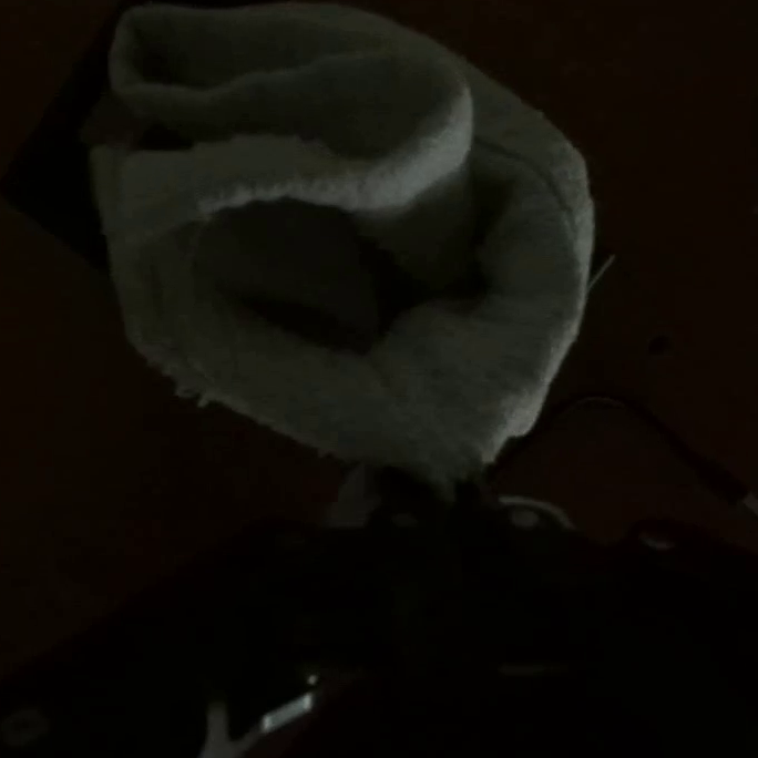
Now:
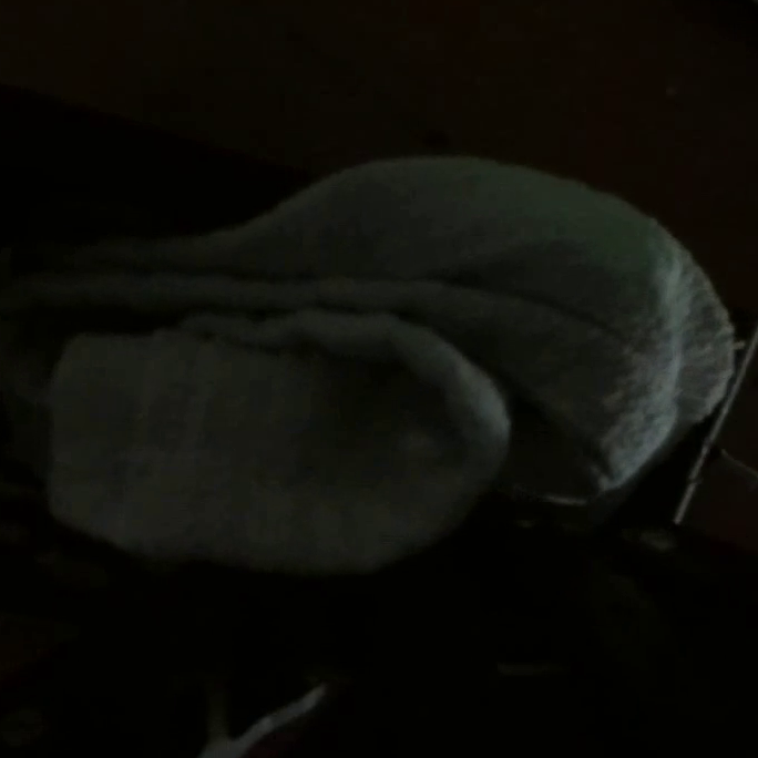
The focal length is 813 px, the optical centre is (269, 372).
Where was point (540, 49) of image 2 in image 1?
[661, 157]
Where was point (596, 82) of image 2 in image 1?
[700, 191]
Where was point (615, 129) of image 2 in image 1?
[708, 229]
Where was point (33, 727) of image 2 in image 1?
on the gripper
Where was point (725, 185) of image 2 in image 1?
out of view
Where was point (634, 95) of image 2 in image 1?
[727, 207]
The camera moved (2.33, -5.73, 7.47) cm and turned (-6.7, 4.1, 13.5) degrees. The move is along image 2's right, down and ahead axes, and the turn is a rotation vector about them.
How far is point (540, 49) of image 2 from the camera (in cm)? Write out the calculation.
In image 1: (661, 157)
Lens distortion: small
Corrected for the turn = (661, 157) rotated by (6.7, -4.1, -13.5) degrees = (535, -21)
Parallax in y = -21 − 49 = -70 px
Pixels from centre = -21 − 372 = -393 px
Depth = (focal length × move down − pixels from centre × move ahead) / parallax = (813 × (-5.73) − (-393) × 7.47) / (-70) = (-4658.49 − (-2935.71)) / (-70) = -1722.78 / (-70) = 24.6 cm
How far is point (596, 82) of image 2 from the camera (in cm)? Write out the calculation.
In image 1: (700, 191)
Lens distortion: small
Corrected for the turn = (700, 191) rotated by (6.7, -4.1, -13.5) degrees = (579, 6)
Parallax in y = 6 − 82 = -76 px
Pixels from centre = 6 − 372 = -366 px
Depth = (focal length × move down − pixels from centre × move ahead) / parallax = (813 × (-5.73) − (-366) × 7.47) / (-76) = (-4658.49 − (-2734.02)) / (-76) = -1924.47 / (-76) = 25.3 cm
